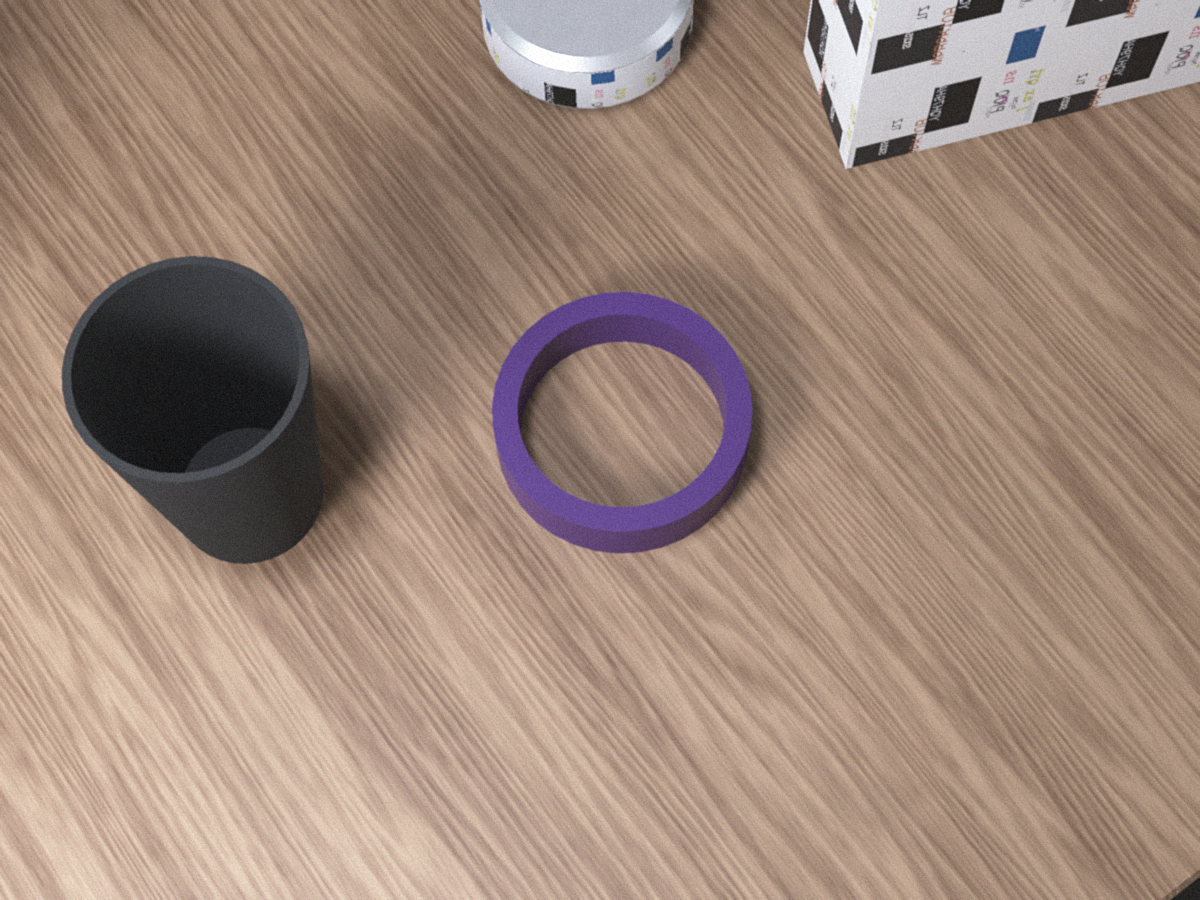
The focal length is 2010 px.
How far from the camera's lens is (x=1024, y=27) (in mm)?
729

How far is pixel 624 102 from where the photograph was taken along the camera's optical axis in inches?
31.54

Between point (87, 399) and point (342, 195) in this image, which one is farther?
point (342, 195)

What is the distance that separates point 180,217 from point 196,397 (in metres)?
0.100

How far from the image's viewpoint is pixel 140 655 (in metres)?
0.724

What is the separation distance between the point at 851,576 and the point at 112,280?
0.305 metres

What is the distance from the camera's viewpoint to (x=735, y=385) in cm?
73.3

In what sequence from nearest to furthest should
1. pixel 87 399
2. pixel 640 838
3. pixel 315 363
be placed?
pixel 87 399 → pixel 640 838 → pixel 315 363

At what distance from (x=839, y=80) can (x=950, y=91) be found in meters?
0.042

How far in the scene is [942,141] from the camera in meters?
0.793

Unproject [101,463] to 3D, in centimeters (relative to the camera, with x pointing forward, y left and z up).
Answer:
(75.2, 18.6, -0.5)

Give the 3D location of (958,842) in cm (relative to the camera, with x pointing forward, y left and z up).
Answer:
(69.4, -12.4, -13.5)

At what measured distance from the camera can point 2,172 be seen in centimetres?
79.9

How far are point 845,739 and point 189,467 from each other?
0.851 feet

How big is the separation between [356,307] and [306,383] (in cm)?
14.1

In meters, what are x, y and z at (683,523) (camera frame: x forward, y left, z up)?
(0.721, -0.030, -0.026)

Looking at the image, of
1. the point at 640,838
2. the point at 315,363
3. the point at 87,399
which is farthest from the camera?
the point at 315,363

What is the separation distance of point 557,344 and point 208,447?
0.444 ft

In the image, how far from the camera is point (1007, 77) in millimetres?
760

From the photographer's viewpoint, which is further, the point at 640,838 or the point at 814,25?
the point at 814,25

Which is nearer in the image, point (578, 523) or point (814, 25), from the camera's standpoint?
point (578, 523)

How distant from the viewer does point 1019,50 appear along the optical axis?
74.3 centimetres

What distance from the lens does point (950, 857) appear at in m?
0.693
